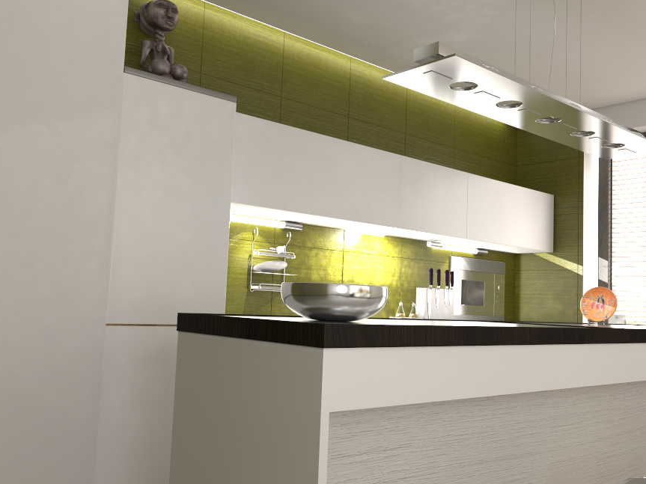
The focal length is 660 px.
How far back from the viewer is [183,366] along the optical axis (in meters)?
1.92

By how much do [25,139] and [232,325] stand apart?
1.19 metres

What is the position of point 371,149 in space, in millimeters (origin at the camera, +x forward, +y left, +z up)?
(3725, -273, 516)

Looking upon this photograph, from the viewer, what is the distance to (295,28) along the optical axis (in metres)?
3.62

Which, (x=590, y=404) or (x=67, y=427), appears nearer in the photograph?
(x=67, y=427)

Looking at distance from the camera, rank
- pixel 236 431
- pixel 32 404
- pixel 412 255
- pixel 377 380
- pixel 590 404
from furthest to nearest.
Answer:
1. pixel 412 255
2. pixel 590 404
3. pixel 32 404
4. pixel 236 431
5. pixel 377 380

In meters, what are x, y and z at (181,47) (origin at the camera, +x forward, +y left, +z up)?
(3.33, 0.71, 0.98)

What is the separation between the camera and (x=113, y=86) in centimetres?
259

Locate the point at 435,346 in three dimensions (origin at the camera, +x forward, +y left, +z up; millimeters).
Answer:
(1724, -292, -272)

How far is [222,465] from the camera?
5.66ft

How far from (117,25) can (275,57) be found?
4.10ft

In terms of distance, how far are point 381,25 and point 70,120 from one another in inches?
70.4

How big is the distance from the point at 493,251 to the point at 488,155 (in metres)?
0.73

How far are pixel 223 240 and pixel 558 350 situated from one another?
1.46 m

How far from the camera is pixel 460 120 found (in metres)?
4.83

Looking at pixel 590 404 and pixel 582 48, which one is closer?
pixel 590 404

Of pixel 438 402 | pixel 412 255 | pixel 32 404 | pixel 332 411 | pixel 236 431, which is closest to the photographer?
pixel 332 411

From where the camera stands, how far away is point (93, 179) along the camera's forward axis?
8.28 ft

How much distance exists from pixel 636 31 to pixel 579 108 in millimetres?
1207

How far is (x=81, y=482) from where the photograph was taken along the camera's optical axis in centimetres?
244

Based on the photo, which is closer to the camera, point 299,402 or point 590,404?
point 299,402

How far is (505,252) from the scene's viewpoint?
513cm

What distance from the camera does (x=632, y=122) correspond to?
4619 mm
